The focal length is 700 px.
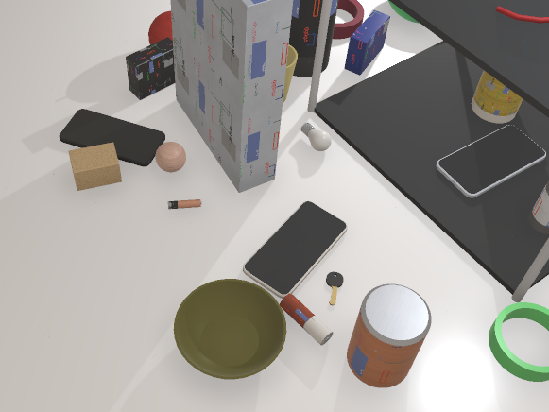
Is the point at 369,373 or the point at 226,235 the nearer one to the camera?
the point at 369,373

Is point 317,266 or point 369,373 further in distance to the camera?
point 317,266

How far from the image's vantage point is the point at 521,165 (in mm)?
1013

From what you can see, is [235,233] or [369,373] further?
[235,233]

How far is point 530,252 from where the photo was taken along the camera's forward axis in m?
0.928

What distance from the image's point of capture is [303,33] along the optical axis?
1.062m

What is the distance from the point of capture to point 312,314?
836 mm

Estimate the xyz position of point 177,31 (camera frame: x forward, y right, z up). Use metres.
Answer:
(0.958, -0.133, 0.239)

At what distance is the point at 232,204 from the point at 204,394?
274mm

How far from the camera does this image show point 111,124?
1024mm

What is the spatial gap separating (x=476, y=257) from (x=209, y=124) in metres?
0.400

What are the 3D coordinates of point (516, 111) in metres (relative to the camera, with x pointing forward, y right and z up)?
(1.071, 0.364, 0.143)

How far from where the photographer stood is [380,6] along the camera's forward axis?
1261 millimetres

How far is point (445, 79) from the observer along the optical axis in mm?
1133

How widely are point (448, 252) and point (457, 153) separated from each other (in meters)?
0.168

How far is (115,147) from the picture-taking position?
39.20 inches

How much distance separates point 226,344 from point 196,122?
0.356m
